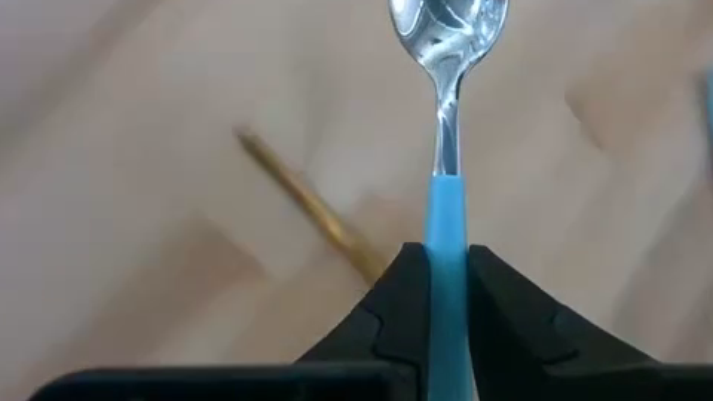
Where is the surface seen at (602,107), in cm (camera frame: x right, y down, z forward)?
(11.9, -4.5, 22.0)

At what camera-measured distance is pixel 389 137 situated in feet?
0.63

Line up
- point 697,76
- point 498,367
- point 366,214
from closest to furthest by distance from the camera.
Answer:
1. point 498,367
2. point 366,214
3. point 697,76

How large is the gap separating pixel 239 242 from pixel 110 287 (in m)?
0.04

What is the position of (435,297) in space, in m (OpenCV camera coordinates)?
(0.015, 0.018, 0.090)

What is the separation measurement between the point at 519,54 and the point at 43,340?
207 mm

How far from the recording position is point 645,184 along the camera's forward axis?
0.23 metres

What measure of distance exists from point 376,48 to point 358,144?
39 mm

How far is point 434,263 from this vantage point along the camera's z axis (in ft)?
0.31

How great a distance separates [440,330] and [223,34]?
133 mm

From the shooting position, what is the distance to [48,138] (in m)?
0.16

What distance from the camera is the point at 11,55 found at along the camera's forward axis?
0.16 m

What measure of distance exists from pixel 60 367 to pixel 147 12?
0.12 m

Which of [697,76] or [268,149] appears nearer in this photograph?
[268,149]

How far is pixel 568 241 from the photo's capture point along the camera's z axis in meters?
0.22

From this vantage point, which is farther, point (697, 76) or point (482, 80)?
point (697, 76)

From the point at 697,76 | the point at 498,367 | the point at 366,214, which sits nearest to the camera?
the point at 498,367

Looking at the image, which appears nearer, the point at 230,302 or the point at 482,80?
the point at 230,302

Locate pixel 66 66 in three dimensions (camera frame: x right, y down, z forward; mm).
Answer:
(-92, -43, 160)

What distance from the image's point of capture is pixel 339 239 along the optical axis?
7.31 inches

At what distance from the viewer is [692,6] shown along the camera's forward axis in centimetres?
23.5

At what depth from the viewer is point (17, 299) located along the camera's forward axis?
159mm

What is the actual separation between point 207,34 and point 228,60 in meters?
0.01
